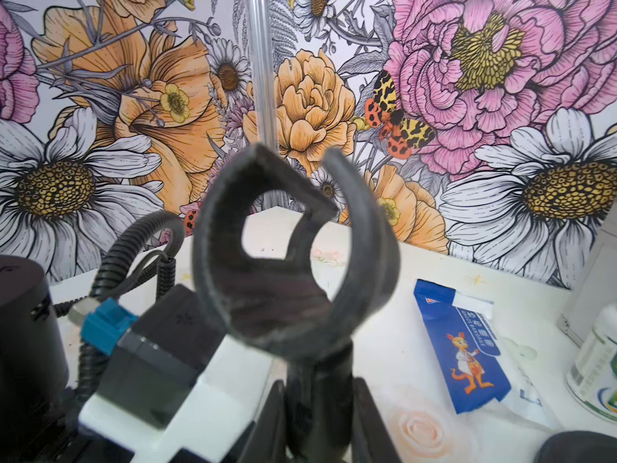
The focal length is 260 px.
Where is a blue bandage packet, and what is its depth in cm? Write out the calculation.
Location: (461, 335)
Opposite edges: (444, 286), (486, 403)
Span in pixels = √((486 − 444)² + (403 − 286)²) = 124 px
True span ≈ 12.8 cm
Depth = focal length × true span ÷ span in pixels = 260 × 12.8 ÷ 124 = 26.8 cm
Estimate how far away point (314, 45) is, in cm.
56.1
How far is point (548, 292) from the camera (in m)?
0.386
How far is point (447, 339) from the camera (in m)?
0.261
